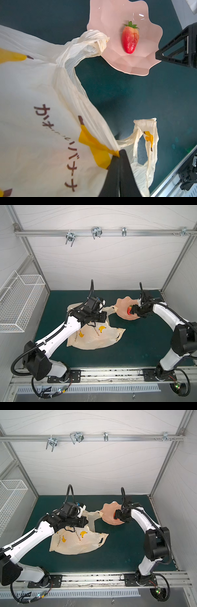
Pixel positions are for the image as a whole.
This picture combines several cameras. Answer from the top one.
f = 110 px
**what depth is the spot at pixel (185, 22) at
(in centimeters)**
46.8

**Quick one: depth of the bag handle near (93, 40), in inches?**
8.1

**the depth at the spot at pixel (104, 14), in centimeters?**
31.6

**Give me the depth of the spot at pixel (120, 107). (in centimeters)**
32.2

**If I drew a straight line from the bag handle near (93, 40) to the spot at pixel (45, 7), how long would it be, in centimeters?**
20.4

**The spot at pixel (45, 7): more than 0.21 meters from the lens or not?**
yes

